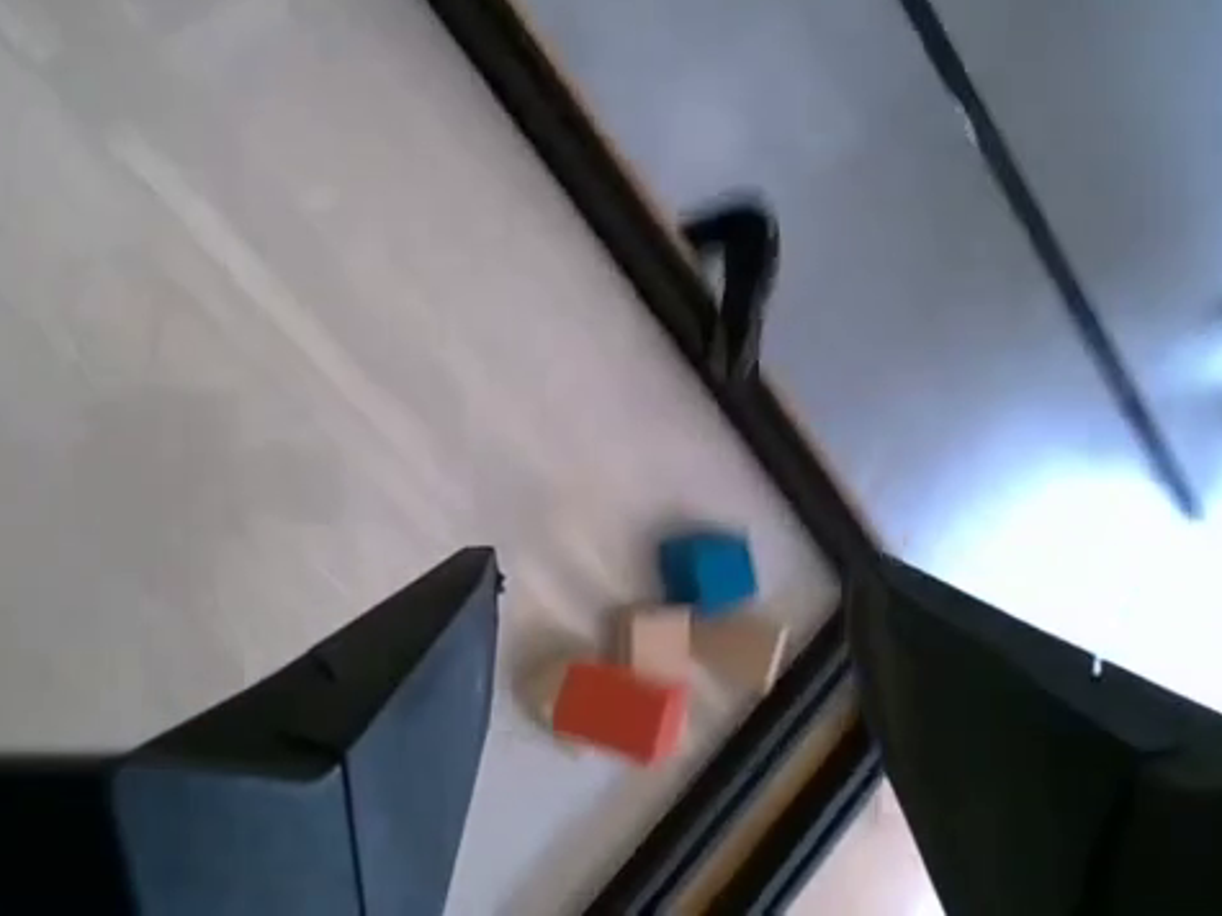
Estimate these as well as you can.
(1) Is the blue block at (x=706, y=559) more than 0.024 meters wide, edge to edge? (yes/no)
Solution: yes
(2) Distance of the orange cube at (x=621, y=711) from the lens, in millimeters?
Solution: 341
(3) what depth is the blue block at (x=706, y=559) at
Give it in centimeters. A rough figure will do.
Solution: 38
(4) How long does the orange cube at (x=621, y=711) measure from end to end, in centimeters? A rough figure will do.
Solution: 5
